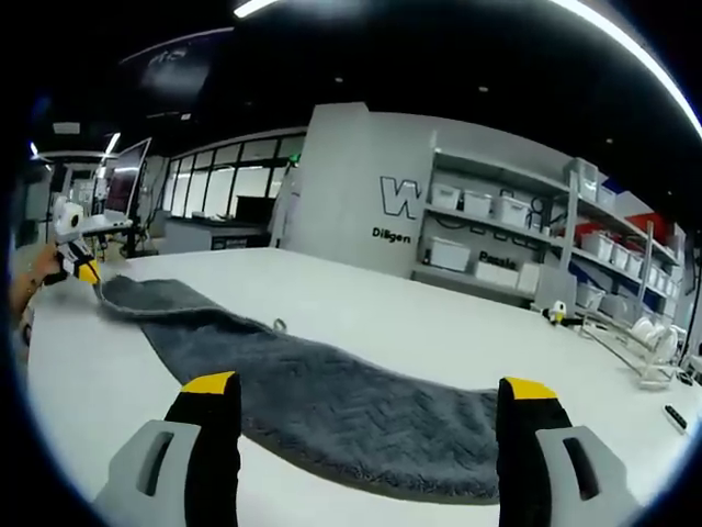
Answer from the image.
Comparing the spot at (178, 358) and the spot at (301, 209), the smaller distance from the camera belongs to the spot at (178, 358).
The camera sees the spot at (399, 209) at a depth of 2.66 metres.
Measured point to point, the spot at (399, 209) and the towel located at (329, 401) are 2.65 metres apart.
